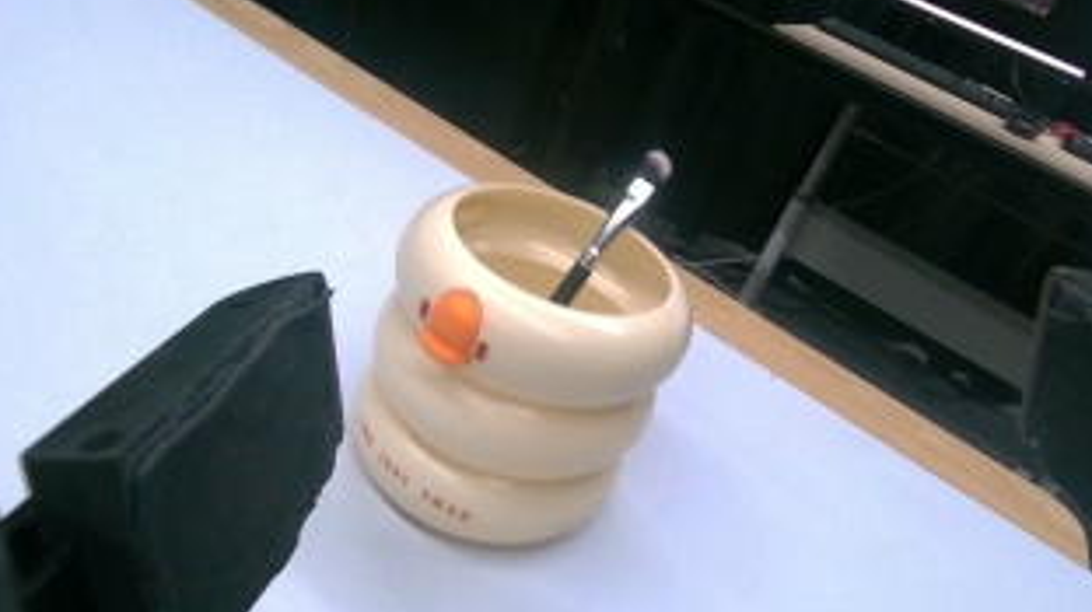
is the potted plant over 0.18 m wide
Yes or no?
No potted plant in view, so I can't say.

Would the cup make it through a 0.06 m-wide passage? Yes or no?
no

